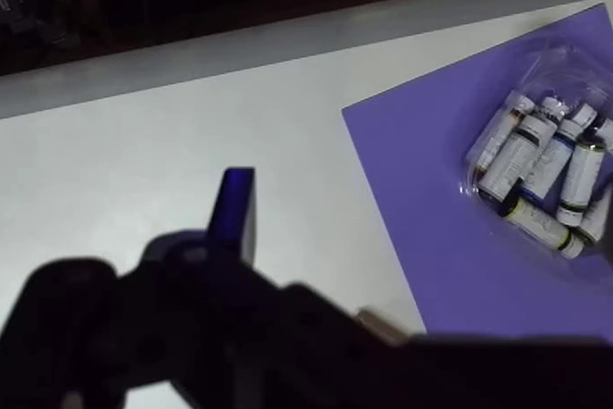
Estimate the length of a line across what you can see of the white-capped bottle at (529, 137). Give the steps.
True size ~ 10.2 cm
Edge pixels: (488, 193), (557, 100)
Size in the image = sqrt((557 - 488)**2 + (193 - 100)**2) = 116 px
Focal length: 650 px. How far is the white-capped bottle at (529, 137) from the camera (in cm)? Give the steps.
Distance from the camera = focal length * true size / size in the image = 650 * 10.2 / 116 = 57.2 cm
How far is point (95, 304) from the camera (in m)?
0.101
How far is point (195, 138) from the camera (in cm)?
55.1
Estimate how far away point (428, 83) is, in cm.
57.5
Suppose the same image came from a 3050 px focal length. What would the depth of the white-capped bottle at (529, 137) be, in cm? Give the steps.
Distance from the camera = focal length * true size / size in the image = 3050 * 10.2 / 116 = 268.2 cm
